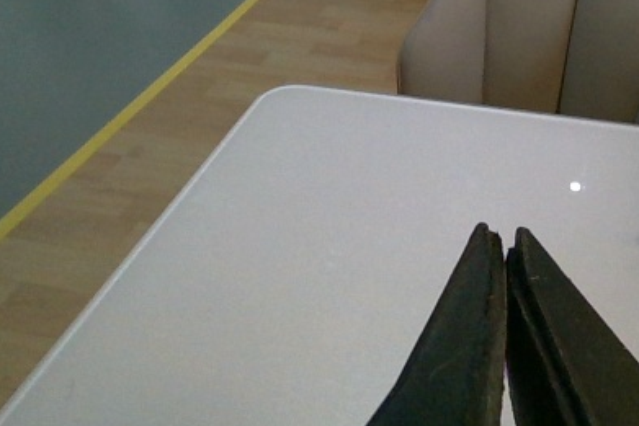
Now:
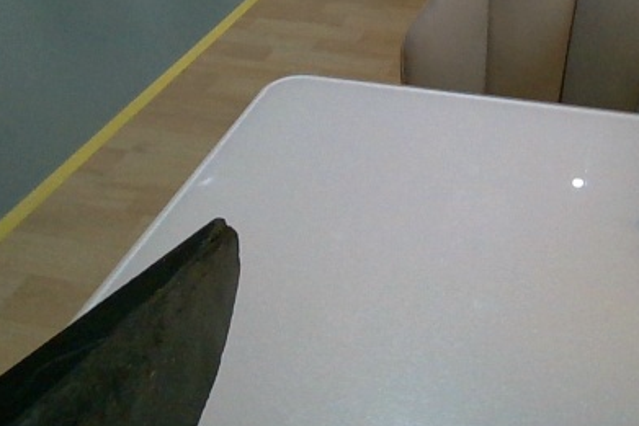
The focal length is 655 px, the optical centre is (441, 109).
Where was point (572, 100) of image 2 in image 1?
[570, 110]
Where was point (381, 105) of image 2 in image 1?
[377, 115]
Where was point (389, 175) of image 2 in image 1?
[384, 188]
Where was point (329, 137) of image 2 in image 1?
[323, 149]
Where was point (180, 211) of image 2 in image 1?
[171, 226]
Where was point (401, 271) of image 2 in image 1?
[395, 289]
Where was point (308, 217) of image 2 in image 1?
[301, 233]
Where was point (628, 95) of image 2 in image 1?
[627, 105]
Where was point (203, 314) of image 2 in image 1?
on the gripper
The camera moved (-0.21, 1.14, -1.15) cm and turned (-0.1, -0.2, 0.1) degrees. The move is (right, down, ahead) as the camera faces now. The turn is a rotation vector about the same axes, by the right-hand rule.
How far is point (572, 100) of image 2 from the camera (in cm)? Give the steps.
Same point in image 1: (570, 110)
Lens distortion: small
With the camera's turn undone = (570, 110) rotated by (0.1, 0.2, -0.1) degrees = (572, 109)
Shift in y = 109 − 100 = 9 px, too small to triangulate
Depth by eye ≈ 97.3 cm
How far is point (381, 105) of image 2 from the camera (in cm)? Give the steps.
Same point in image 1: (377, 115)
Lens distortion: small
With the camera's turn undone = (377, 115) rotated by (0.1, 0.2, -0.1) degrees = (379, 114)
Shift in y = 114 − 105 = 9 px, too small to triangulate
Depth by eye ≈ 82.4 cm
